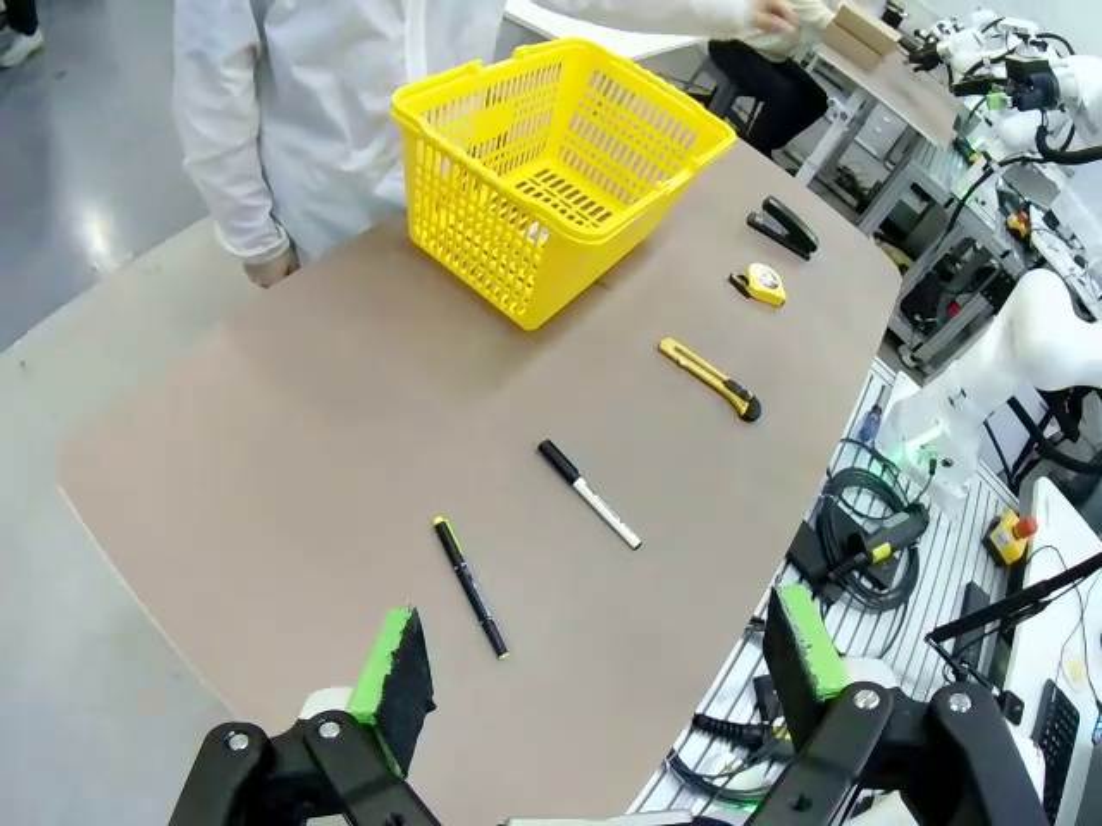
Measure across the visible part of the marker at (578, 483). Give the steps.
Actual size ≈ 13.9 cm
Edges: (541, 442), (638, 548)
Apparent size = √((638 − 541)² + (548 − 442)²) = 144 px
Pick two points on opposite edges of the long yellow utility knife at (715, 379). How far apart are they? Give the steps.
Actual size ≈ 14.2 cm
Edges: (667, 339), (758, 416)
Apparent size = √((758 − 667)² + (416 − 339)²) = 119 px
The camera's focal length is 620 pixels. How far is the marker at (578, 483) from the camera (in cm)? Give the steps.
Depth = focal length × actual size / apparent size = 620 × 13.9 / 144 = 59.8 cm
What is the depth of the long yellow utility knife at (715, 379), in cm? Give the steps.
Depth = focal length × actual size / apparent size = 620 × 14.2 / 119 = 74.0 cm
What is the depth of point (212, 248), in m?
1.736
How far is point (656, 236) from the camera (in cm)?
83.0
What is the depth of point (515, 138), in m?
0.734
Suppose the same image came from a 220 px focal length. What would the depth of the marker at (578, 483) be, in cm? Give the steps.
Depth = focal length × actual size / apparent size = 220 × 13.9 / 144 = 21.2 cm
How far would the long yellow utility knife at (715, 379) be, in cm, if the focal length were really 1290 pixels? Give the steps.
Depth = focal length × actual size / apparent size = 1290 × 14.2 / 119 = 153.9 cm
